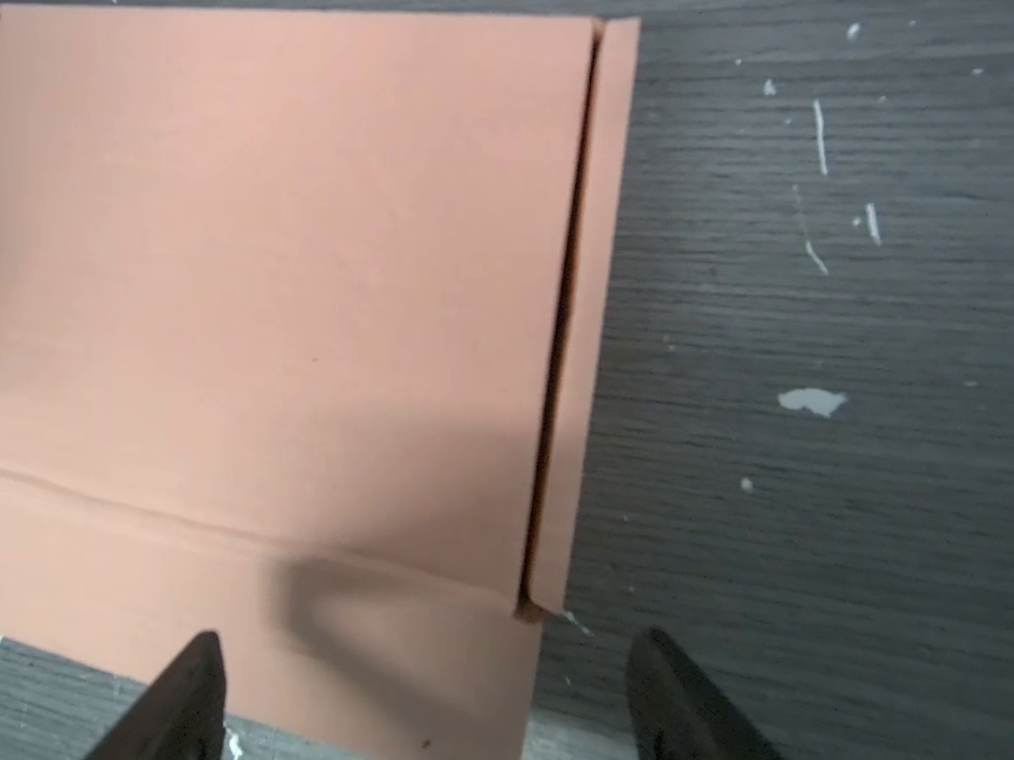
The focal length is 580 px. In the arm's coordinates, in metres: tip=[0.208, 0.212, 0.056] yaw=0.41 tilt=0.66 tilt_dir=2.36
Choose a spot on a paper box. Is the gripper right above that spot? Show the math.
Paper box: pixel (248, 356)
Spot straight below the gripper: (434, 644)
Error right in the picture ≈ -0.036 m
Error up in the picture ≈ 0.048 m
Picture right, in the arm's axes = (cos(yaw), sin(yaw)) = (cos(0.41), sin(0.41)) = (0.917, 0.399)
Picture up, in the arm's axes = (-sin(yaw), cos(yaw)) = (-0.399, 0.917)
Move = error right * picture right + error up * picture up = -0.036 * (0.917, 0.399) + 0.048 * (-0.399, 0.917) = (-0.052, 0.030) m
Goal = tip + move = (0.208, 0.212) + (-0.052, 0.030) = (0.156, 0.242) m
Length of the move = sqrt((-0.052)^2 + 0.030^2) = 0.060 m
Lined up (within 0.02 m)? 0.060 >= 0.02, so no
